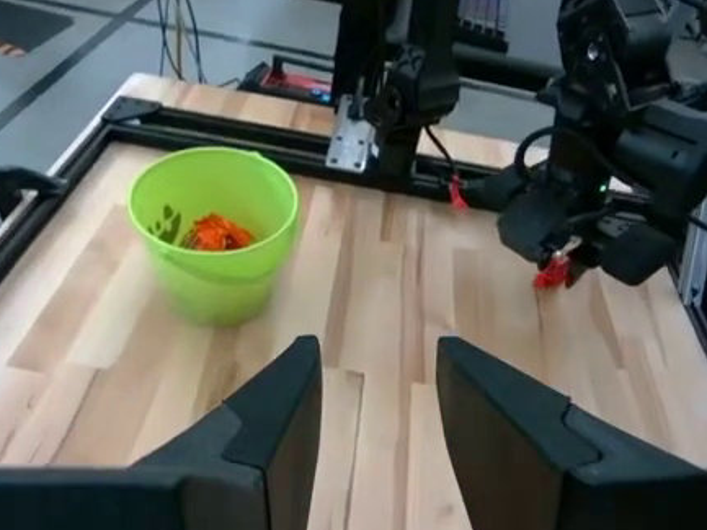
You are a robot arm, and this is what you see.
Prompt: In this photo, does the spot at (379, 421) lie less than 20 cm from the point the shot was taken from? Answer in JSON.
Response: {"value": false}

Prompt: What depth does the camera see the spot at (98, 87) at? Measure in centimeters. Answer in JSON.
Response: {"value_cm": 232.1}

Prompt: What's the distance from my viewpoint to the spot at (350, 183)? Measure in centimeters. Answer in JSON.
Response: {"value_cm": 68.8}

Prompt: What distance separates the spot at (330, 57) from the camera? Measure in centimeters. Answer in JSON.
Response: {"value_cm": 278.8}

Prompt: How far does the spot at (360, 390) lie from the point of view of this shot? Measure in centimeters. Answer in JSON.
Response: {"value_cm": 47.8}

Prompt: From where this photo was taken, how far away is the spot at (578, 299)? Measure in centimeters. Answer in JSON.
Response: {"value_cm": 60.9}

Prompt: Measure the spot at (379, 421) to the spot at (98, 87), straight line. Measure in centimeters. Answer in JSON.
Response: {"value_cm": 239.0}

